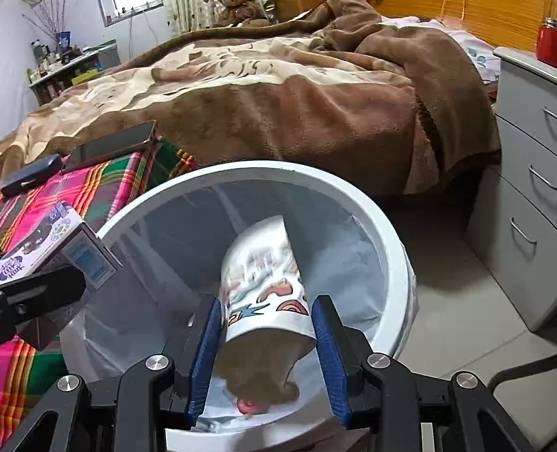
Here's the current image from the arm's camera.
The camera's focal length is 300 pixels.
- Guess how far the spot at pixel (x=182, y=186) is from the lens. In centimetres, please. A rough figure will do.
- 27 centimetres.
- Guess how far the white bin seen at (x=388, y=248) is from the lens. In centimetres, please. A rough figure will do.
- 18 centimetres.
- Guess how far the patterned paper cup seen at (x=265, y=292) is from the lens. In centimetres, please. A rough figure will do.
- 12 centimetres.
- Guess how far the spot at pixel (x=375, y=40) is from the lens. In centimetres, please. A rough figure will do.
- 68 centimetres.
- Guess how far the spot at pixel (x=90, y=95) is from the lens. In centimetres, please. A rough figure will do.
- 112 centimetres.
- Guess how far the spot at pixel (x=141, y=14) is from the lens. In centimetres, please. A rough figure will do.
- 195 centimetres.
